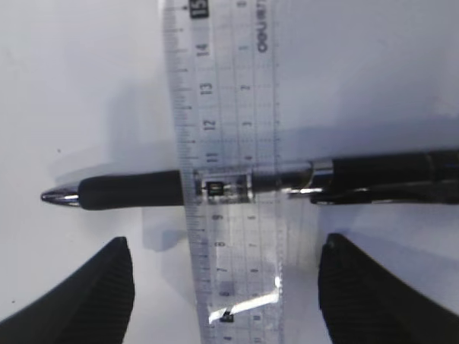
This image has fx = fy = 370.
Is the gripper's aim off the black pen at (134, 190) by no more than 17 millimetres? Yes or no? no
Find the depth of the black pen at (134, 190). ~119 millimetres
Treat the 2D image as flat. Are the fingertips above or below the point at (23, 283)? above
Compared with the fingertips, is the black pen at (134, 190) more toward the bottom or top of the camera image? top
